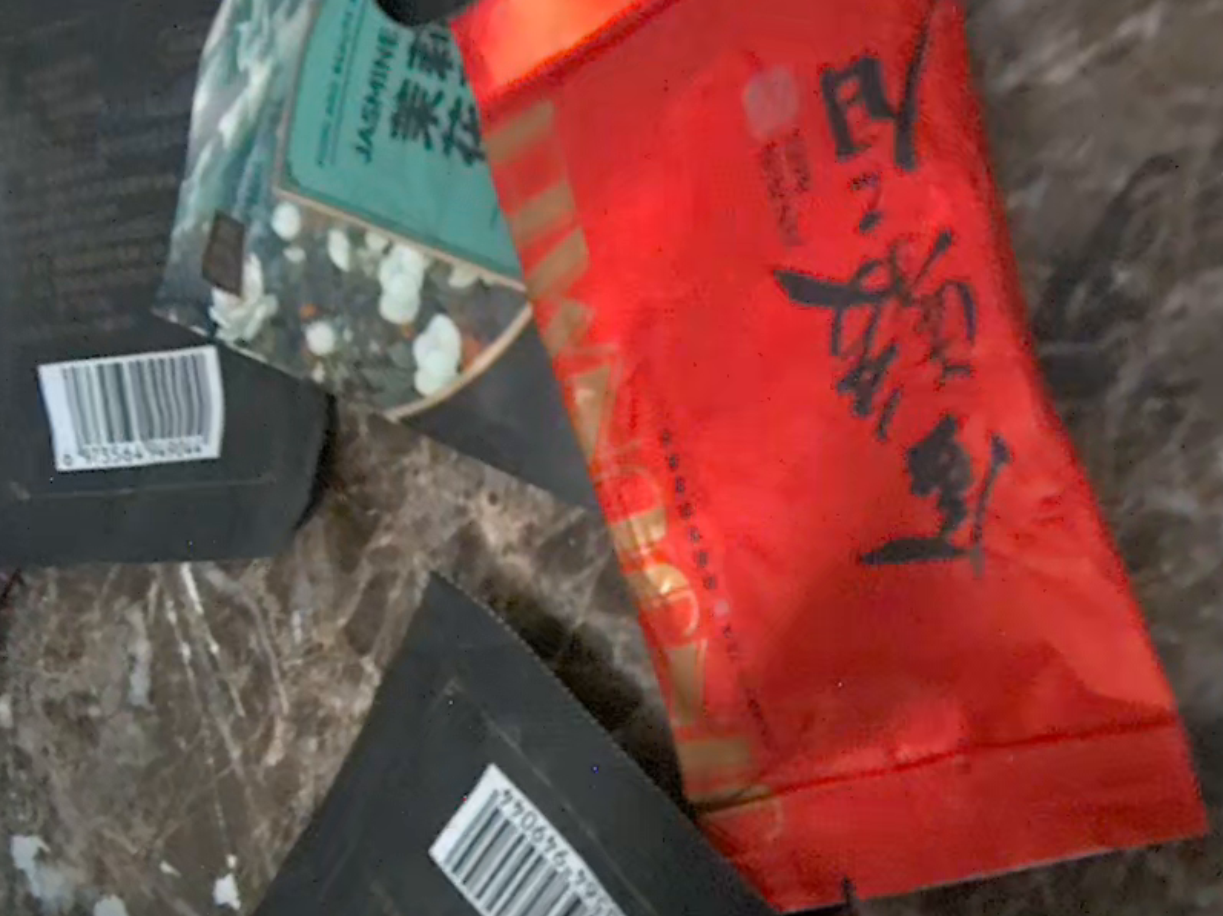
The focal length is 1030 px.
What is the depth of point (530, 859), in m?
0.134
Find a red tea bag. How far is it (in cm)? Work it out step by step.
Position in the image: (893, 623)
Endpoints: (581, 439), (1022, 310)
Span in the image = sqrt((1022 - 581)**2 + (439 - 310)**2) = 459 px
Real span ~ 4.8 cm
Depth = focal length * real span / span in the image = 1030 * 4.8 / 459 = 10.8 cm
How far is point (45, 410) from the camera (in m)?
0.171
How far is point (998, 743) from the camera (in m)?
0.106
